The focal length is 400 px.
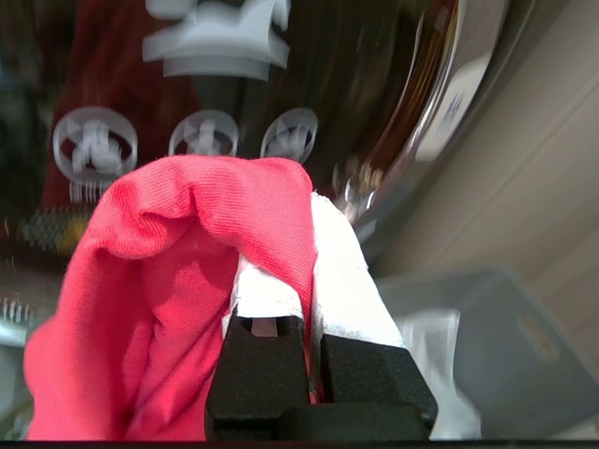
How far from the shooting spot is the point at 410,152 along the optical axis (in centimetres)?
42.3

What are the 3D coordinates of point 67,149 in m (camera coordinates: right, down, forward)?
(-0.157, -0.051, 0.259)

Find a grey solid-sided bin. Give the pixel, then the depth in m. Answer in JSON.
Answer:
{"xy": [516, 349], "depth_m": 0.729}

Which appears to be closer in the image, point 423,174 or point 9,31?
point 9,31

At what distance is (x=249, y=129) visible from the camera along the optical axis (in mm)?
314

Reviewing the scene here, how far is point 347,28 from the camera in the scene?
1.006ft

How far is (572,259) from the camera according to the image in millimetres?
964

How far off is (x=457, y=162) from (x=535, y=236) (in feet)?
1.13

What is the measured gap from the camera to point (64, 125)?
246 mm

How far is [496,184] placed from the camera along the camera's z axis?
54.2 cm

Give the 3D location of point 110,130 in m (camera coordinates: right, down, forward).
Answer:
(-0.128, -0.064, 0.262)

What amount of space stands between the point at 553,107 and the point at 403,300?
338 millimetres

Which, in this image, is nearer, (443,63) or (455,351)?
(443,63)

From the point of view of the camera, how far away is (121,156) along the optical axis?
0.28 meters

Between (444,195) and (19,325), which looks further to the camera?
(444,195)

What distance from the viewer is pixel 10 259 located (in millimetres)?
301

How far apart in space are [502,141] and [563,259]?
61.1 cm

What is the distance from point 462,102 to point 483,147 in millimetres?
91
